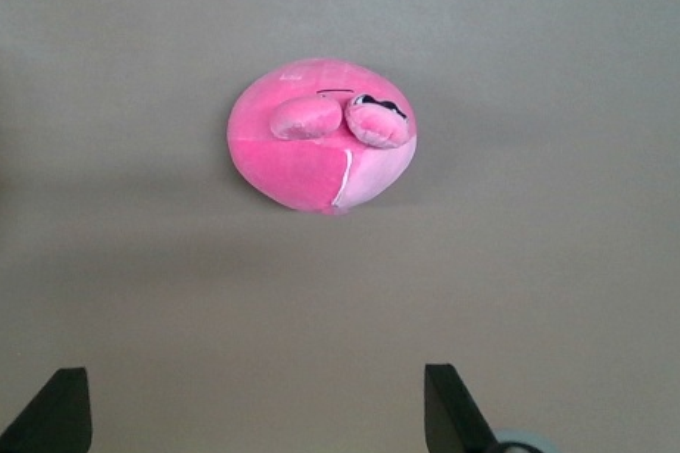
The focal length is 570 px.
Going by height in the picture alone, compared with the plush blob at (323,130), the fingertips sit lower.
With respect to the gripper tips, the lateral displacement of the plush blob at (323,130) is 0.036 metres right.
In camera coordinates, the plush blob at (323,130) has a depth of 0.464 metres.
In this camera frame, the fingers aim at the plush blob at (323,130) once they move up.
